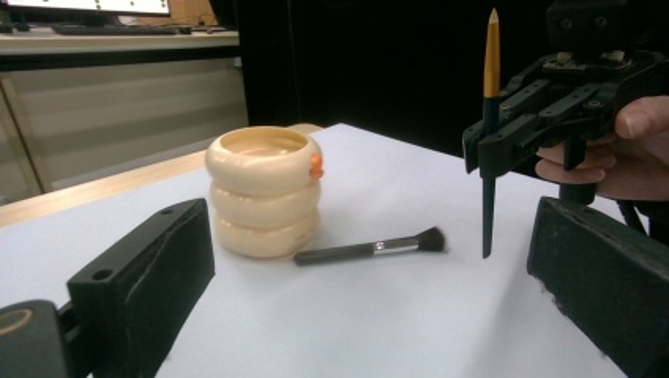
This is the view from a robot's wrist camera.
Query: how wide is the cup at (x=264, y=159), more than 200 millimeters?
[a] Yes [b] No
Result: b
